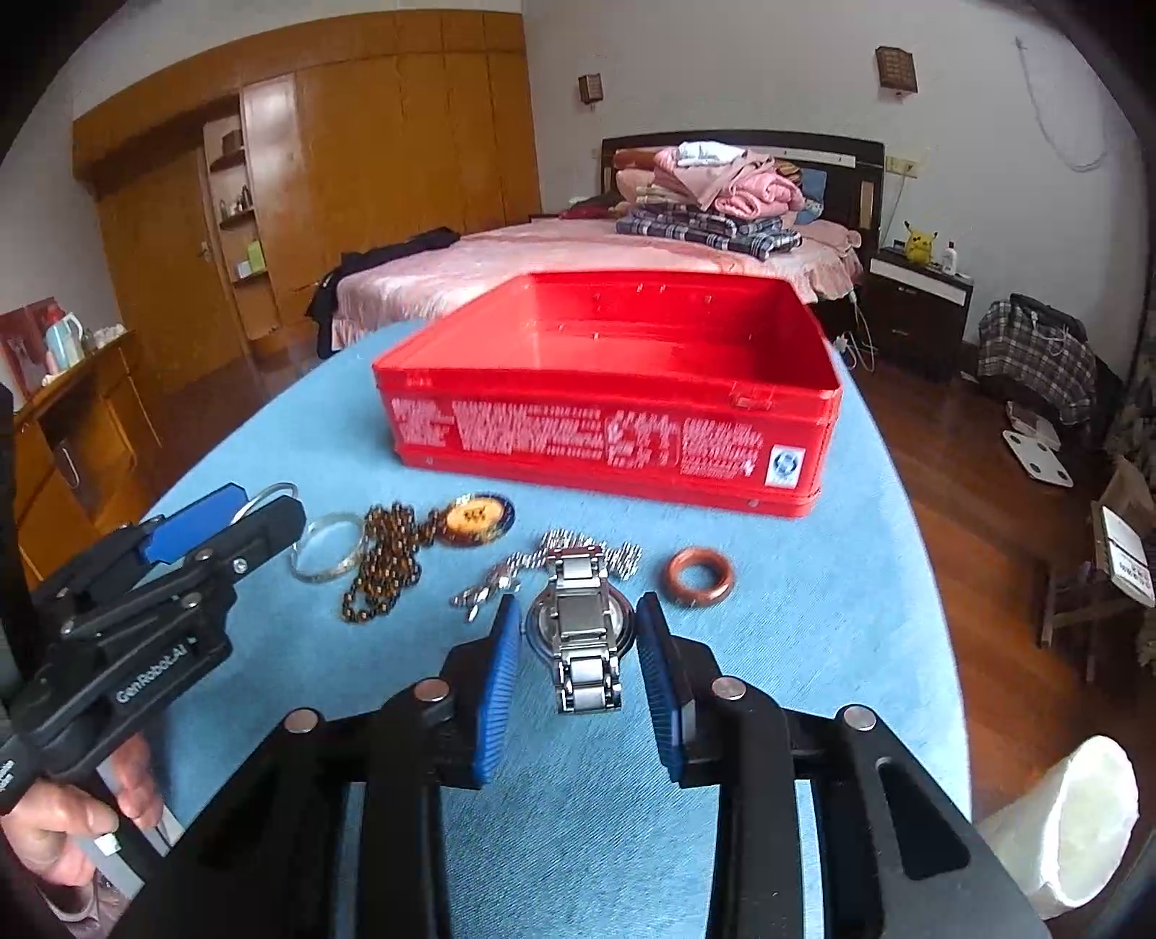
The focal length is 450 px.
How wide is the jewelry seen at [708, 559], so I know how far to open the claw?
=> About 2.9 centimeters.
